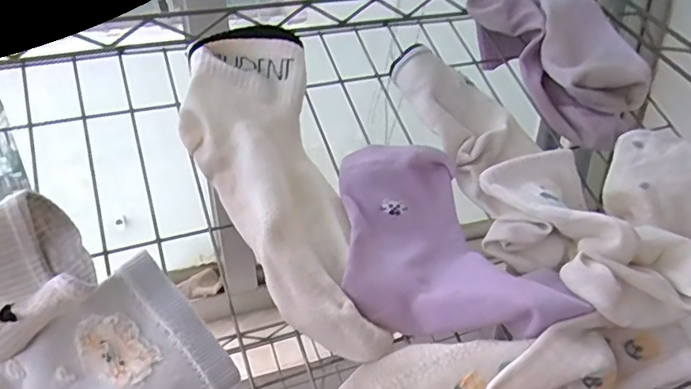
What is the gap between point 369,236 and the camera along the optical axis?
324mm

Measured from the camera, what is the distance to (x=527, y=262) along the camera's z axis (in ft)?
1.13

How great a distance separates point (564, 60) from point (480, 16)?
0.279ft

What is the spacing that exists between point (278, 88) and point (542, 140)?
8.72 inches

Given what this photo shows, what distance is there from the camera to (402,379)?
283 millimetres

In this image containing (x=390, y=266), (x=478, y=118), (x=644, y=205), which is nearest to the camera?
(x=390, y=266)

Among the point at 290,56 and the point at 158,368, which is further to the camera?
the point at 290,56

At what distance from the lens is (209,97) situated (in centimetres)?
32.5

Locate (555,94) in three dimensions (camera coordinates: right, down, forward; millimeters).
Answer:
(167, -80, 417)

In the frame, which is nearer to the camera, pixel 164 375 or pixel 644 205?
pixel 164 375

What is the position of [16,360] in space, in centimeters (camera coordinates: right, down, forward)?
(-15.9, 8.0, 25.3)

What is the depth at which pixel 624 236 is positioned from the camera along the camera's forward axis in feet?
0.99

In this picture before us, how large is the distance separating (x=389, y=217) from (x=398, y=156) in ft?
0.14

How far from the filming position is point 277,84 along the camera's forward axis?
36.1 cm

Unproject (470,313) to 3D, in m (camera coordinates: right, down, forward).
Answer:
(0.071, 0.068, 0.297)

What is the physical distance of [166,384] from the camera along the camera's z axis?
263 millimetres

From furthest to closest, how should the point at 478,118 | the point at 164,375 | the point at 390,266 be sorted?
the point at 478,118 > the point at 390,266 > the point at 164,375

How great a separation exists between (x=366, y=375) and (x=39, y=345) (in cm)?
16.6

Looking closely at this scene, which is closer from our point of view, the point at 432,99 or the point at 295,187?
the point at 295,187

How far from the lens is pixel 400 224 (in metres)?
0.34

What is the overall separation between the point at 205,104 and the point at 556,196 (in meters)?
0.23

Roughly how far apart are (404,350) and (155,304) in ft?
0.46

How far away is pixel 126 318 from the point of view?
11.00 inches
